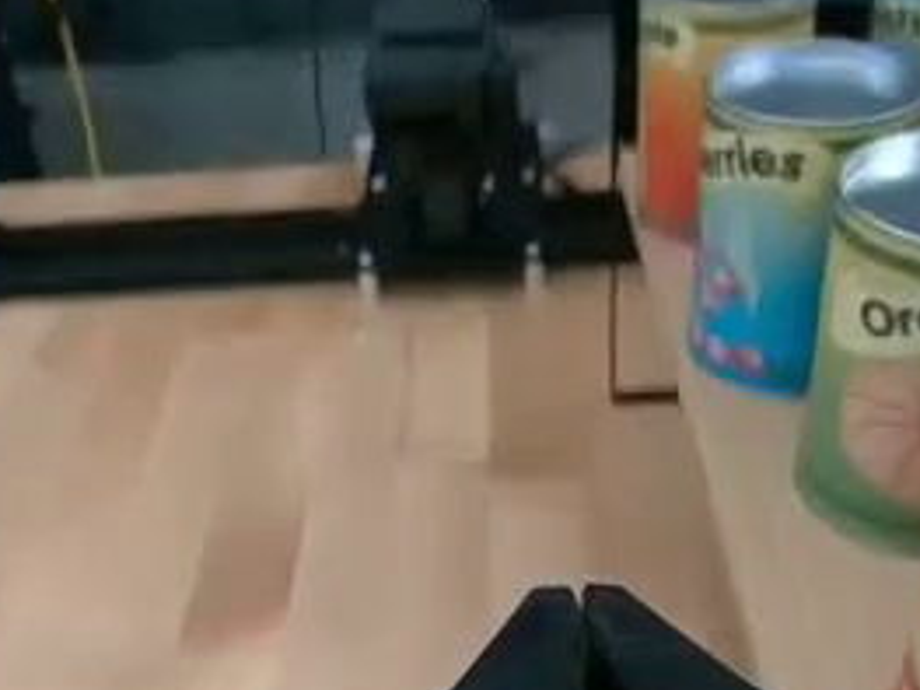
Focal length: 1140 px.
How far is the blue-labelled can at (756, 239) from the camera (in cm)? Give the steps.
Real size ≈ 11.4 cm
Edges: (704, 366), (840, 39)
Apparent size = √((840 − 704)² + (366 − 39)²) = 354 px
Depth = focal length × real size / apparent size = 1140 × 11.4 / 354 = 36.7 cm
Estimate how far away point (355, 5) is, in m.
3.51
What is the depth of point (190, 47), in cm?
340.5
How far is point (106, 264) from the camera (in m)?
0.76
